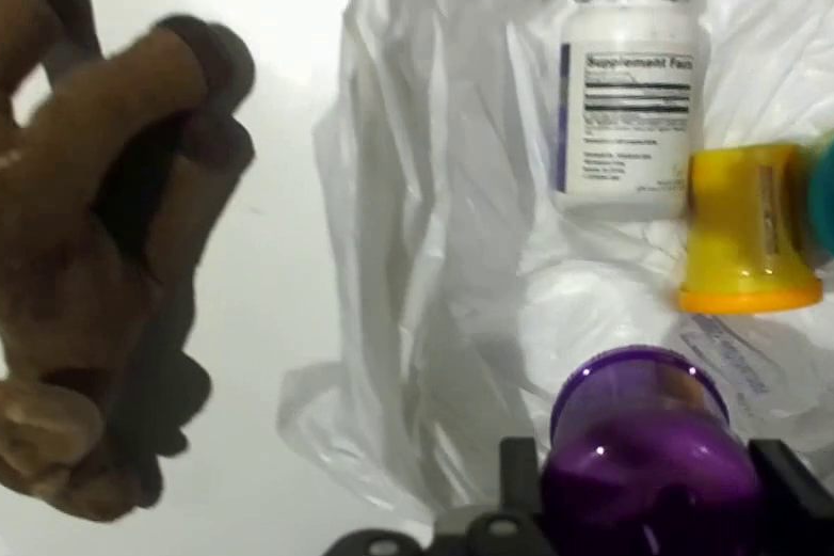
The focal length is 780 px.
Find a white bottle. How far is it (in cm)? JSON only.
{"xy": [634, 35], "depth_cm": 24.5}
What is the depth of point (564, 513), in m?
0.153
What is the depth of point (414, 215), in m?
0.229
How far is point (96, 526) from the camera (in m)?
0.401
